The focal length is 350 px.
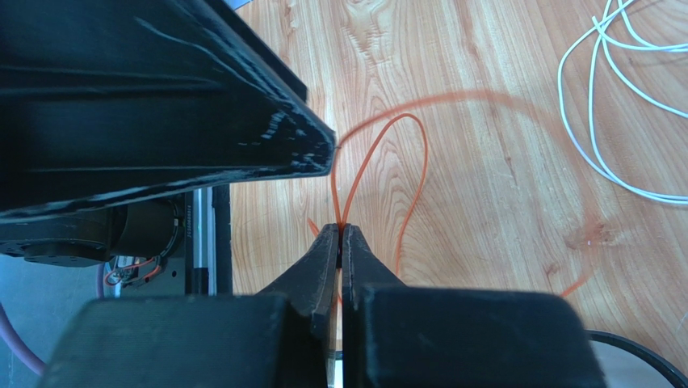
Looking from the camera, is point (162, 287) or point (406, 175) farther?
point (162, 287)

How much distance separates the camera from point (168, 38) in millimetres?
65

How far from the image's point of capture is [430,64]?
0.282 meters

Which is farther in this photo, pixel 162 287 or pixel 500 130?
pixel 162 287

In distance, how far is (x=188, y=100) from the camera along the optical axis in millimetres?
73

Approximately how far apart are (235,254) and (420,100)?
21.6cm

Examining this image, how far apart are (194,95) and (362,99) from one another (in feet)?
0.802

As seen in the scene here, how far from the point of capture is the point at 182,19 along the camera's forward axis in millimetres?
64

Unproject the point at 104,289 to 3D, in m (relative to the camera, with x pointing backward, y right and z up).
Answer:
(-0.394, -0.269, -0.113)

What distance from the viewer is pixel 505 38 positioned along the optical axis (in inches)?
10.20

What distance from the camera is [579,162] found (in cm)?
22.0

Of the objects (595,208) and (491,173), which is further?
(491,173)

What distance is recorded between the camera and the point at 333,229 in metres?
0.135

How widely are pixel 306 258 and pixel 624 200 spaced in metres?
0.208

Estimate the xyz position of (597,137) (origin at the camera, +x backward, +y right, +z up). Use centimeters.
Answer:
(-21.9, 16.4, 3.4)

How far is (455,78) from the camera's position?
0.886 feet

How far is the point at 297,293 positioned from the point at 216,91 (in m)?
0.047

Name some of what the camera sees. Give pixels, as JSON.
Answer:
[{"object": "thin orange cable", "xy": [425, 153]}]
